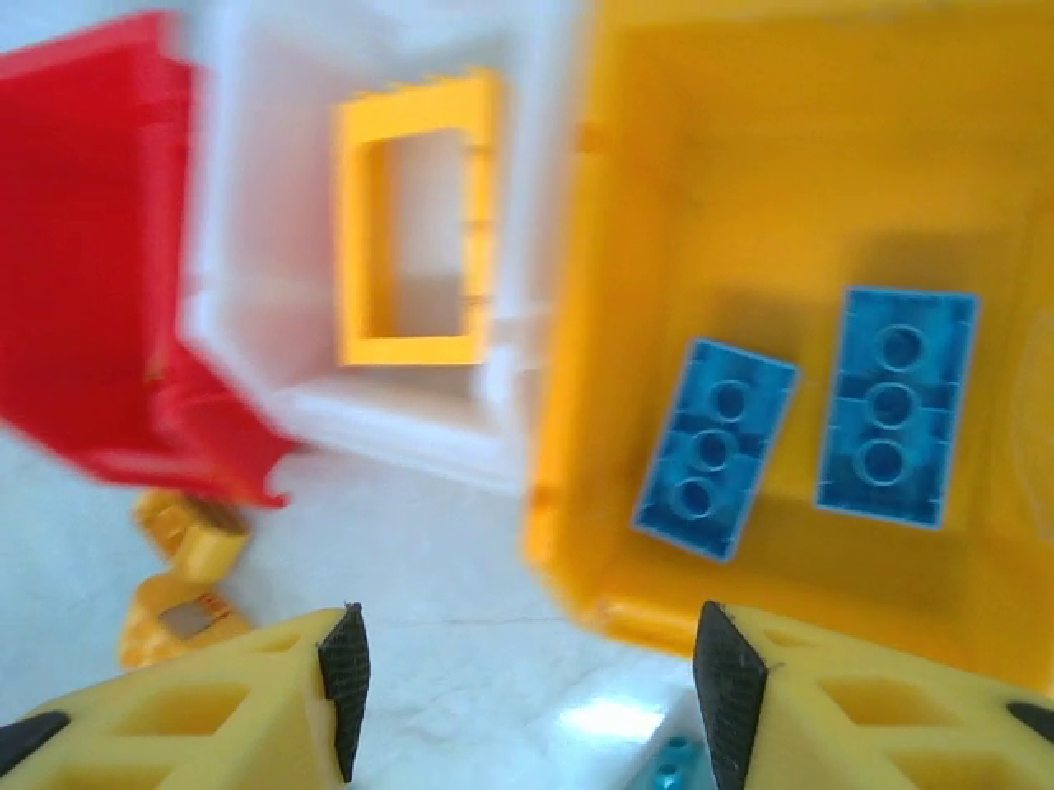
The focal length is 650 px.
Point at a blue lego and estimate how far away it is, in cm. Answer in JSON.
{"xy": [906, 338], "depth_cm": 17.8}
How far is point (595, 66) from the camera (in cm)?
15.7
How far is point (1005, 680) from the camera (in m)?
0.142
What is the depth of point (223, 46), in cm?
20.5
